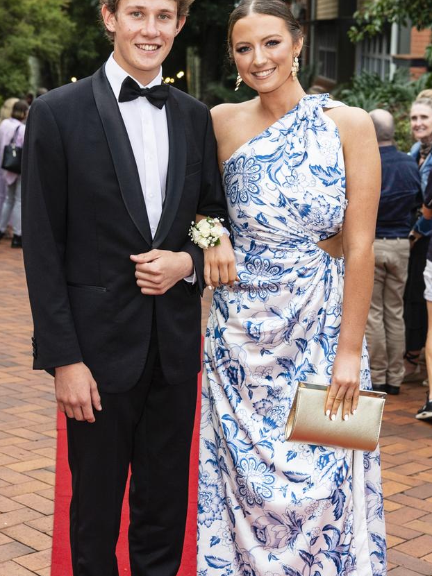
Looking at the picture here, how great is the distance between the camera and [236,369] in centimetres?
308

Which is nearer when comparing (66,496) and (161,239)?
(161,239)

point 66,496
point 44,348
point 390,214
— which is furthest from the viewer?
point 390,214

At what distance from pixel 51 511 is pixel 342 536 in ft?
5.93

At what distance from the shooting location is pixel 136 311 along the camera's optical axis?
9.23 ft

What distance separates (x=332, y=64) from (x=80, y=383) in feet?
73.0

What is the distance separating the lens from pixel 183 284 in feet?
9.58

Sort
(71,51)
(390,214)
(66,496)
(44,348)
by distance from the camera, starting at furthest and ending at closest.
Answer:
(71,51) → (390,214) → (66,496) → (44,348)

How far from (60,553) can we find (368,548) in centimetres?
144

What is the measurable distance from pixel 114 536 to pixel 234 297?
87 cm

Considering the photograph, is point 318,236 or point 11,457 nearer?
point 318,236

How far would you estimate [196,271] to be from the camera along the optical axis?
289 centimetres

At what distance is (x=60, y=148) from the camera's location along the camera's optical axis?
8.83ft

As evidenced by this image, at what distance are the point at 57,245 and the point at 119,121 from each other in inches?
16.5

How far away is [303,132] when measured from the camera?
301 centimetres

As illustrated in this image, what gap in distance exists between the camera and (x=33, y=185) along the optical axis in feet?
8.76

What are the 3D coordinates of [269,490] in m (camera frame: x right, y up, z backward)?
(0.17, -0.66, -2.99)

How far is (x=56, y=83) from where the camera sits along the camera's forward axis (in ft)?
114

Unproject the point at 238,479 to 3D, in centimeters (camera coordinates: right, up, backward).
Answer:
(7, -64, -304)

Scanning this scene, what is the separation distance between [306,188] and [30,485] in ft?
8.25

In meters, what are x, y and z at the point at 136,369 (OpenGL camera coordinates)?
(-0.24, -0.25, -2.81)

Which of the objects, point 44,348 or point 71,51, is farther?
point 71,51

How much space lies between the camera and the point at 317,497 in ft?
9.69
